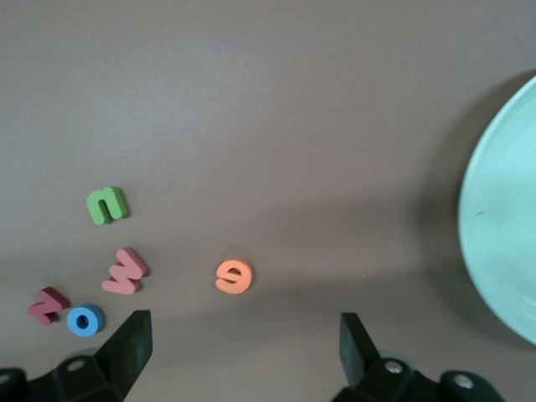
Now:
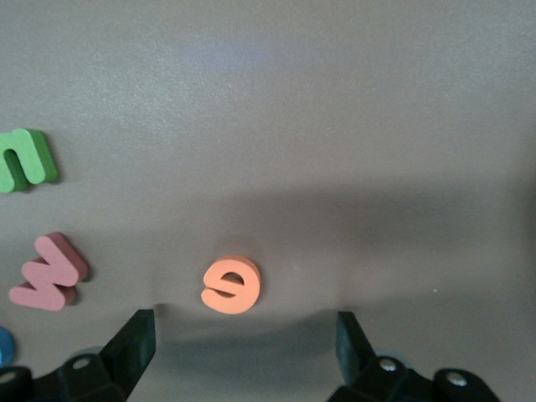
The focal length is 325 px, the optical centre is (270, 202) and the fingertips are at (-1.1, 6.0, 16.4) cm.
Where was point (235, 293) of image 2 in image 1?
[236, 280]
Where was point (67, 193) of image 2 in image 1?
[133, 223]
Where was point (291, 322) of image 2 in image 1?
[272, 298]
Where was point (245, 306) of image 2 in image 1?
[243, 288]
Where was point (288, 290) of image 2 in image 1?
[269, 278]
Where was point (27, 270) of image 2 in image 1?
[112, 270]
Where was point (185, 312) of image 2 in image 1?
[206, 294]
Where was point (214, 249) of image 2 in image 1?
[223, 253]
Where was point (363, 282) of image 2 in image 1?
[315, 272]
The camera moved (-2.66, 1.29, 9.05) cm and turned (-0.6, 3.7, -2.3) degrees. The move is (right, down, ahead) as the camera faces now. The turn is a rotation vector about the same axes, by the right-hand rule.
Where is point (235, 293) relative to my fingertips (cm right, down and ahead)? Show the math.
In image 1: (236, 280)
Lens distortion: small
Without the rotation = (236, 280) rotated by (0.6, -3.7, 2.3) degrees = (212, 275)
Disparity in x = 212 - 235 = -23 px
Pixels from centre = 212 - 270 = -58 px
Depth = (focal length × move right - pixels from centre × move ahead) / disparity = (325 × (-2.66) - (-58) × 9.05) / (-23) = (-864.5 - (-524.9)) / (-23) = -339.6 / (-23) = 14.8 cm
Right of the camera = (x - centre x) × depth / focal length = (235 - 270) × 14.8 / 325 = -1.6 cm
Down from the camera = (y - centre y) × depth / focal length = (293 - 202) × 14.8 / 325 = 4.1 cm
From the fingertips = (right, down, depth) - fingertips = (-1.6, 4.1, 14.8) - (-1.1, 6.0, 16.4) = (-0.5, -1.9, -1.6) cm
Between the fingers? no
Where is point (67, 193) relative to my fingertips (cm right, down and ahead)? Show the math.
In image 1: (133, 223)
Lens distortion: small
Without the rotation = (133, 223) rotated by (0.6, -3.7, 2.3) degrees = (107, 214)
Disparity in x = 107 - 67 = 40 px
Pixels from centre = 107 - 270 = -163 px
Depth = (focal length × move right - pixels from centre × move ahead) / disparity = (325 × (-2.66) - (-163) × 9.05) / 40 = (-864.5 - (-1475.15)) / 40 = 610.65 / 40 = 15.3 cm
Right of the camera = (x - centre x) × depth / focal length = (67 - 270) × 15.3 / 325 = -9.6 cm
Down from the camera = (y - centre y) × depth / focal length = (193 - 202) × 15.3 / 325 = -0.4 cm
From the fingertips = (right, down, depth) - fingertips = (-9.6, -0.4, 15.3) - (-1.1, 6.0, 16.4) = (-8.5, -6.4, -1.1) cm
Between the fingers? no
